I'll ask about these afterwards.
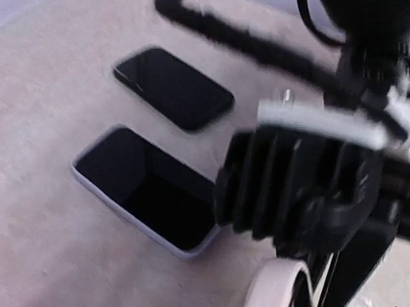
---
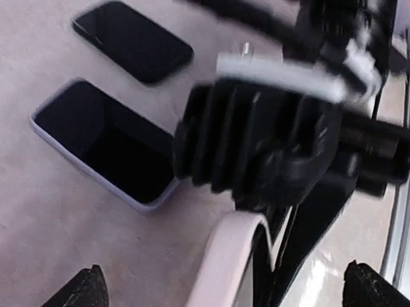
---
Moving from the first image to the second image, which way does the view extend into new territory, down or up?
down
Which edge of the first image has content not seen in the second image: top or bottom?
top
